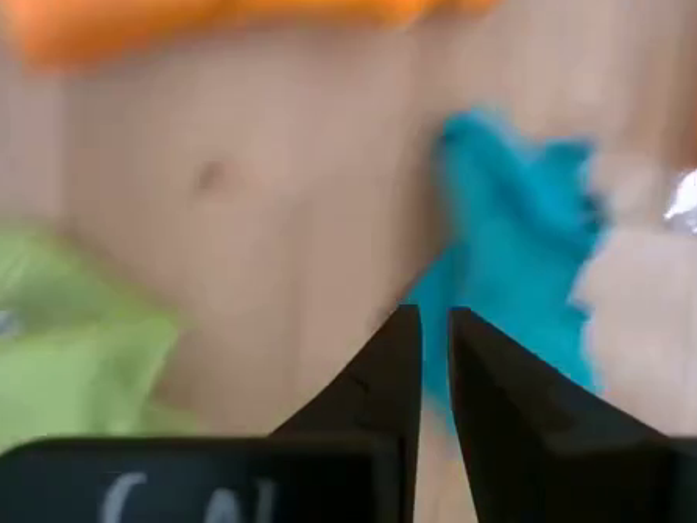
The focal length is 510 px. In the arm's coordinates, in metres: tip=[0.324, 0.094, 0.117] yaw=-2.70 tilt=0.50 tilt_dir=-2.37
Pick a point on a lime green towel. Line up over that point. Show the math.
Lime green towel: pixel (33, 342)
Where the gripper would land: (282, 231)
Gap right in the picture ≈ -0.088 m
Gap up in the picture ≈ -0.018 m
Picture right, in the arm's axes = (cos(yaw), sin(yaw)) = (cos(-2.70), sin(-2.70)) = (-0.904, -0.427)
Picture up, in the arm's axes = (-sin(yaw), cos(yaw)) = (0.427, -0.904)
Move = gap right × picture right + gap up × picture up = -0.088 × (-0.904, -0.427) + (-0.018) × (0.427, -0.904) = (0.072, 0.054) m
New position = tip + move = (0.324, 0.094) + (0.072, 0.054) = (0.396, 0.148) m
Length of the move = √(0.072² + 0.054²) = 0.090 m
Lined up before the move (within 0.02 m)? 0.090 ≥ 0.02, so no
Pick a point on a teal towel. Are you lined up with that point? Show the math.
Teal towel: pixel (529, 224)
Where the gripper would land: (282, 231)
Gap right in the picture ≈ 0.115 m
Gap up in the picture ≈ -0.001 m
Picture right, in the arm's axes = (cos(yaw), sin(yaw)) = (cos(-2.70), sin(-2.70)) = (-0.904, -0.427)
Picture up, in the arm's axes = (-sin(yaw), cos(yaw)) = (0.427, -0.904)
Move = gap right × picture right + gap up × picture up = 0.115 × (-0.904, -0.427) + (-0.001) × (0.427, -0.904) = (-0.104, -0.048) m
New position = tip + move = (0.324, 0.094) + (-0.104, -0.048) = (0.220, 0.046) m
Length of the move = √((-0.104)² + (-0.048)²) = 0.115 m
Lined up (within 0.02 m)? 0.115 ≥ 0.02, so no
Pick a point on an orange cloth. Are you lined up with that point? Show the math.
Orange cloth: pixel (86, 8)
Where the gripper would land: (282, 231)
Gap right in the picture ≈ -0.067 m
Gap up in the picture ≈ 0.083 m
Picture right, in the arm's axes = (cos(yaw), sin(yaw)) = (cos(-2.70), sin(-2.70)) = (-0.904, -0.427)
Picture up, in the arm's axes = (-sin(yaw), cos(yaw)) = (0.427, -0.904)
Move = gap right × picture right + gap up × picture up = -0.067 × (-0.904, -0.427) + 0.083 × (0.427, -0.904) = (0.096, -0.046) m
New position = tip + move = (0.324, 0.094) + (0.096, -0.046) = (0.420, 0.048) m
Length of the move = √(0.096² + (-0.046)²) = 0.106 m
Lined up (within 0.02 m)? 0.106 ≥ 0.02, so no
